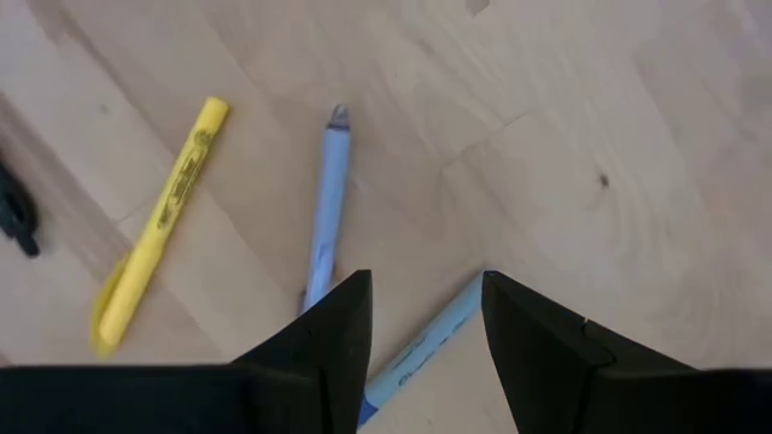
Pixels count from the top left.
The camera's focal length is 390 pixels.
How far ahead, along the approach direction, is the yellow pen at pixel x=127, y=282 from the gripper fingers?
1. 6.1 centimeters
2. 3.6 centimeters

1

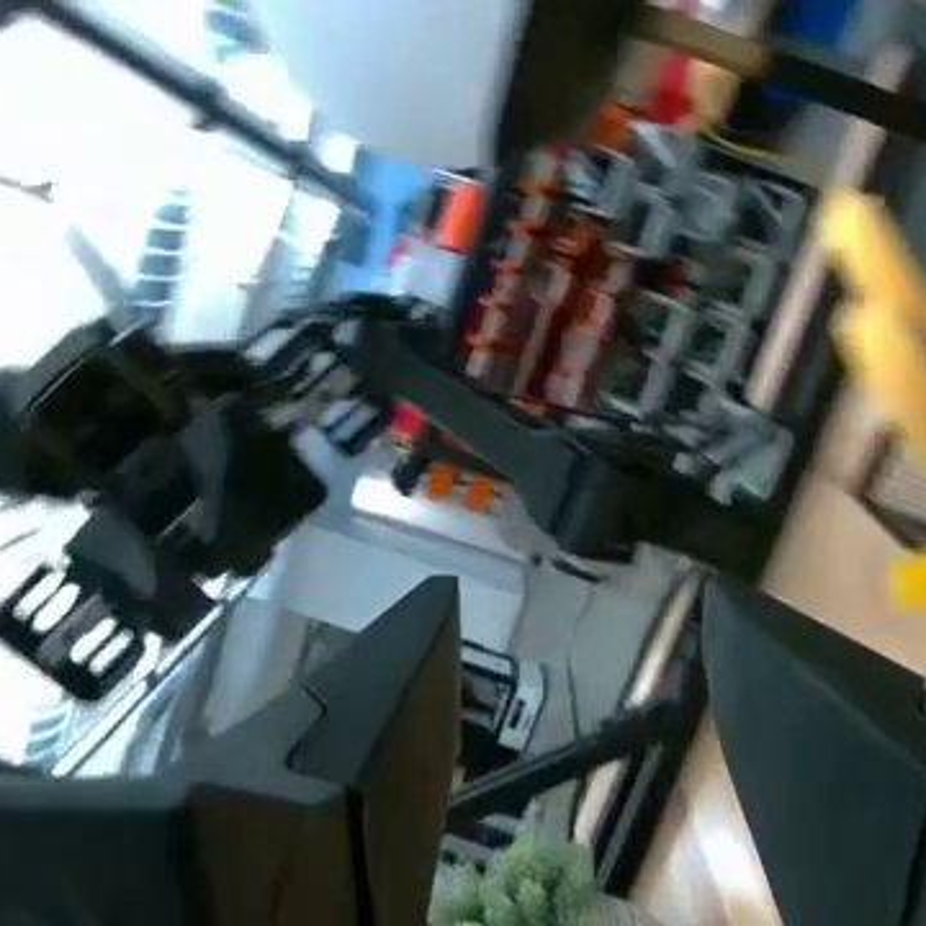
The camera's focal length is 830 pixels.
How far ahead, along the approach direction, is the green spiky plant at pixel x=536, y=886 from the gripper fingers?
1. 26.6 centimeters
2. 162.7 centimeters
3. 89.0 centimeters
4. 48.7 centimeters

1

